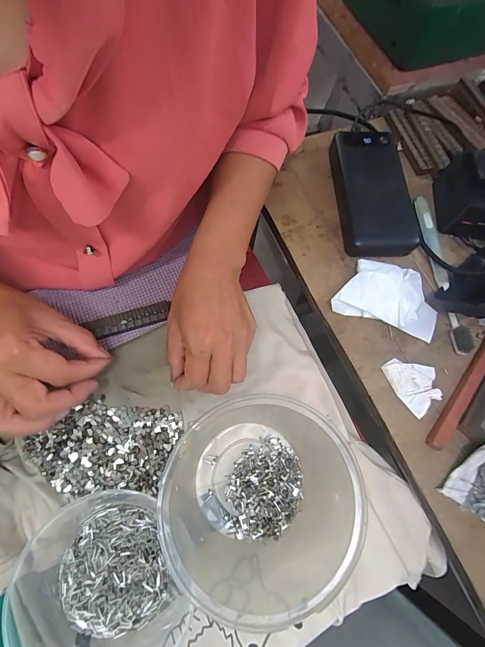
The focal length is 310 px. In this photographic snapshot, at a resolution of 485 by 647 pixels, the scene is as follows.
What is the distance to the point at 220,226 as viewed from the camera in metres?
0.27

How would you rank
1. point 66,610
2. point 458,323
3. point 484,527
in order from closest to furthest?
point 66,610
point 484,527
point 458,323

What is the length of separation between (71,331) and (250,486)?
20.9 centimetres

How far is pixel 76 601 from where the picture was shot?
9.32 inches

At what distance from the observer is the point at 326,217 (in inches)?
13.90

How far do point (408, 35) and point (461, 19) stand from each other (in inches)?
2.78

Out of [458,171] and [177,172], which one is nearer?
[177,172]

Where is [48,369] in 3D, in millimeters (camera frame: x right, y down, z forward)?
(-146, 35, 235)

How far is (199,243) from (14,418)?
19.6cm

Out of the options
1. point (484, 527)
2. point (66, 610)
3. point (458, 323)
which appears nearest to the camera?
point (66, 610)

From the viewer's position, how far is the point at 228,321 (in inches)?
10.20

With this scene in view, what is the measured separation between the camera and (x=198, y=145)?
236 mm

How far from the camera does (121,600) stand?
24.0cm

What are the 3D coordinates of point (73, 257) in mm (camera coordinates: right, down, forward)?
(-158, -62, 290)

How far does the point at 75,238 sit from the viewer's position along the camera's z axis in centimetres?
26.7

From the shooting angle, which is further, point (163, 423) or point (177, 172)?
point (163, 423)

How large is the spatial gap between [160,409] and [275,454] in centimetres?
11.7

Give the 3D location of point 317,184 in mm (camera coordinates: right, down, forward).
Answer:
(88, -163, 366)

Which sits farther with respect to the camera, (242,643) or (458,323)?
(458,323)

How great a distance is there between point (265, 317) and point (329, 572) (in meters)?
0.23

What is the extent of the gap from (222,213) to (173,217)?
0.144 ft

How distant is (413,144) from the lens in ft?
1.27

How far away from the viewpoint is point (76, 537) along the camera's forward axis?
248 millimetres
